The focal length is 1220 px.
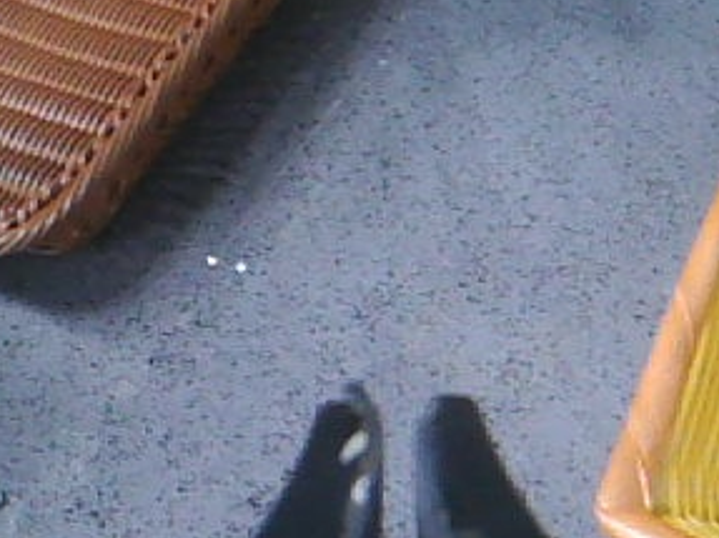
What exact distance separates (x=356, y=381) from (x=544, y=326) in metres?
0.076

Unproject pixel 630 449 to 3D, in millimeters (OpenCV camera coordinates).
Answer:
(80, 53, 368)

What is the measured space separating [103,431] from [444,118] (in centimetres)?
19.8

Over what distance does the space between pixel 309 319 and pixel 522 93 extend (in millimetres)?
143

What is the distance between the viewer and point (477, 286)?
1.612ft

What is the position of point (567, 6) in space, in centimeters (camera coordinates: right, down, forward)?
(9.8, -12.4, 57.0)

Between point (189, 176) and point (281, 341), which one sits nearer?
point (281, 341)

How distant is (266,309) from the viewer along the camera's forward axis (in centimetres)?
51.0

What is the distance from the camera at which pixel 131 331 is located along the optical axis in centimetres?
52.1

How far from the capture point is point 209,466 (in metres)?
0.476

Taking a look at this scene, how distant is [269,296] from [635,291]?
149 mm

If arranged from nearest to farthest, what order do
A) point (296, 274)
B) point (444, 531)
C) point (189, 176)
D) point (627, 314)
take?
1. point (444, 531)
2. point (627, 314)
3. point (296, 274)
4. point (189, 176)

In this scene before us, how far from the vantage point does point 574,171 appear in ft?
1.684

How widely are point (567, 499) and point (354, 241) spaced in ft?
0.477

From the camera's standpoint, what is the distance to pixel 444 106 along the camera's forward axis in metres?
0.551

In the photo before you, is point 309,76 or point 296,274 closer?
point 296,274

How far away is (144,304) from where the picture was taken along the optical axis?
0.527 m

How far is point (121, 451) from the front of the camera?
1.604 ft

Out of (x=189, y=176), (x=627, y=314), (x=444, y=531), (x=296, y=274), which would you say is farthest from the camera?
(x=189, y=176)

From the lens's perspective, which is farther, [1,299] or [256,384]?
[1,299]

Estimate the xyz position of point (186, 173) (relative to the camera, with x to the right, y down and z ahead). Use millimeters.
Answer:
(-80, -44, 564)

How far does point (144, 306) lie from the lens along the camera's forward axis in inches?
20.71

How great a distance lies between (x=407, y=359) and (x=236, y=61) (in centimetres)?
19.7
